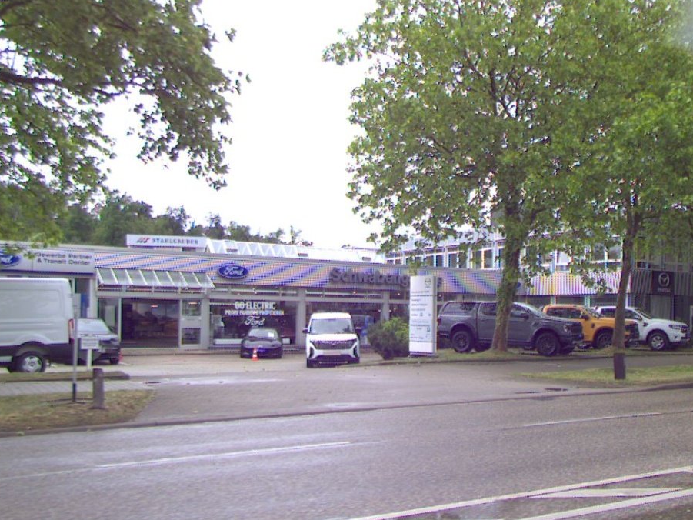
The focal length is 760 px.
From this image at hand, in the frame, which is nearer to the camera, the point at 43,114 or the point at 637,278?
the point at 43,114

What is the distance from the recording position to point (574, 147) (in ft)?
65.5

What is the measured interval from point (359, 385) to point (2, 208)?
28.0ft

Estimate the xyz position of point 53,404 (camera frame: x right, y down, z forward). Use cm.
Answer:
(-444, 211, 1148)

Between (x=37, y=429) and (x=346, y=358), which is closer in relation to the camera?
(x=37, y=429)

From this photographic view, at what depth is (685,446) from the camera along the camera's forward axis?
826 centimetres

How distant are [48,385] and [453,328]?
1708 centimetres

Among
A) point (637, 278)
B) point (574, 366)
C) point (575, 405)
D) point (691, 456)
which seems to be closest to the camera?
point (691, 456)

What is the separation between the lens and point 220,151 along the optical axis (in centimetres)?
1273

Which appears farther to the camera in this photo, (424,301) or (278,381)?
(424,301)

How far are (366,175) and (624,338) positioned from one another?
520 inches

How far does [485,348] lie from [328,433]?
1551 centimetres

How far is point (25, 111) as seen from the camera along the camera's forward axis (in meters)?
15.1

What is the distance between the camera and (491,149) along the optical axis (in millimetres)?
22783

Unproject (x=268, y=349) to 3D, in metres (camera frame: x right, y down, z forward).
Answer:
(-3.27, 3.64, 31.92)

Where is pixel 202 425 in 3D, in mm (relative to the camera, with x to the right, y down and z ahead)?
(-1994, 2208, 10471)

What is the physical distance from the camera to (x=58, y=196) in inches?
665

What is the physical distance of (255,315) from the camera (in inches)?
1425

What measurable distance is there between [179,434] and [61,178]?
33.5 feet

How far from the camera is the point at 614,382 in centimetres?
1686

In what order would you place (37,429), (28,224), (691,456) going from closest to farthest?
(691,456) → (37,429) → (28,224)

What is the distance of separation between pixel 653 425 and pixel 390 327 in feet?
52.6

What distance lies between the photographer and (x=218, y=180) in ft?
46.3
